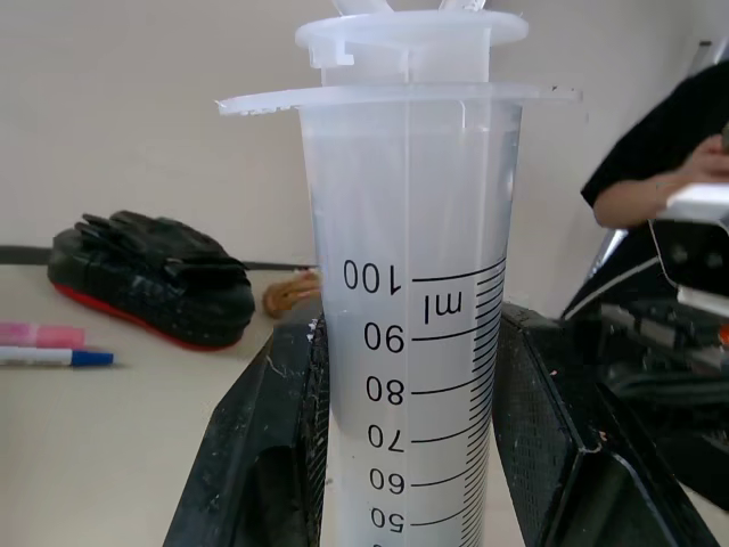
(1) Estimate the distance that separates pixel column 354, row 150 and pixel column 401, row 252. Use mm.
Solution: 17 millimetres.
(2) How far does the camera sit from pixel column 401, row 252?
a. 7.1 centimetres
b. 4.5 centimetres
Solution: a
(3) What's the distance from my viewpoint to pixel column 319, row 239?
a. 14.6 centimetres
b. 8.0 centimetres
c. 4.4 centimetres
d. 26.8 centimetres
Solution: b
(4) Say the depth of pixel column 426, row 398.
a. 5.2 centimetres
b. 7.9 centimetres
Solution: b
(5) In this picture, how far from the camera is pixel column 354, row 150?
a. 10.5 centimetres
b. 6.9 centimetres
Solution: b
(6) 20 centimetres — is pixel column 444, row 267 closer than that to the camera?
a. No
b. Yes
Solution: b
